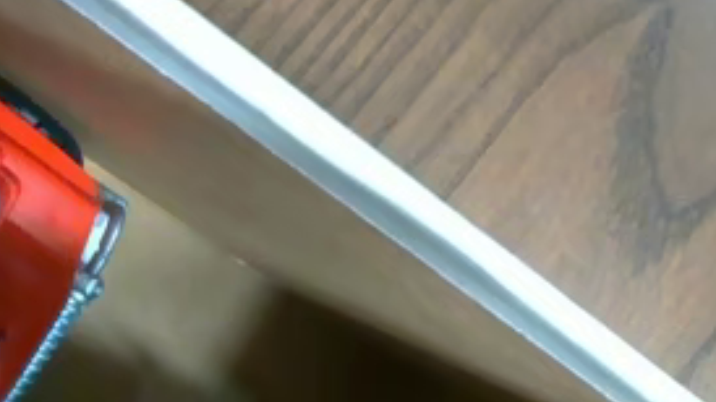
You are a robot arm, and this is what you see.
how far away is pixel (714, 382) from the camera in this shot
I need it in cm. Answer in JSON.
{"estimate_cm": 21.9}
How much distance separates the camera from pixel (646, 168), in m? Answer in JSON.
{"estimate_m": 0.209}
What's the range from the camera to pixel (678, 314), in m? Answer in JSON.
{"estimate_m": 0.214}
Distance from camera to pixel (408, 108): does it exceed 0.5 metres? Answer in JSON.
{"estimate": false}
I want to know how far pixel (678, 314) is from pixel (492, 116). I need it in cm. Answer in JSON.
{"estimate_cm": 7.0}
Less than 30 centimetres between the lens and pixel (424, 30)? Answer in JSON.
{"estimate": true}
